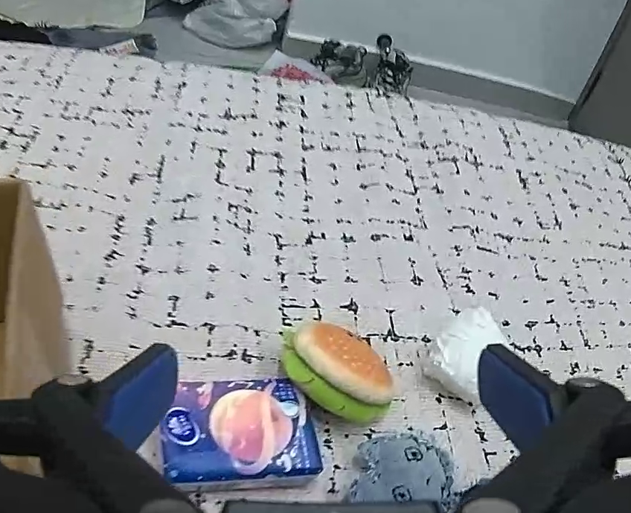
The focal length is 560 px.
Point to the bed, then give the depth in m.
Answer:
(264, 170), 0.400 m

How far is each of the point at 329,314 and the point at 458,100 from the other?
1305mm

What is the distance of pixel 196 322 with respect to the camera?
0.989 ft

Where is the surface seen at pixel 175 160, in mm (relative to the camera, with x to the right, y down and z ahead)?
(-101, -68, 387)

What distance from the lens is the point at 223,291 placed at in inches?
12.39

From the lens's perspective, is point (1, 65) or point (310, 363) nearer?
point (310, 363)

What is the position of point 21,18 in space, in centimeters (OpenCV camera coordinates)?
(-83.8, -65.6, 130.0)

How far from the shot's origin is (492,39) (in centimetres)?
139.6

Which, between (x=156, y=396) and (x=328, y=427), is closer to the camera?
(x=156, y=396)

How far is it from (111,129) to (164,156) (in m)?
0.056

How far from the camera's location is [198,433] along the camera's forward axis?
0.765 ft

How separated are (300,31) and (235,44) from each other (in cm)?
17.6

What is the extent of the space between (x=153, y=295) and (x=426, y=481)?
18.0 cm

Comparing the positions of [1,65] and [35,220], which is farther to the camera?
[1,65]

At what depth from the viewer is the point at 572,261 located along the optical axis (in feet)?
1.322

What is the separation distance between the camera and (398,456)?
0.828 ft

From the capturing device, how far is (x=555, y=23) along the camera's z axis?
1345 millimetres

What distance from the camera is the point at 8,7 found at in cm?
132.8
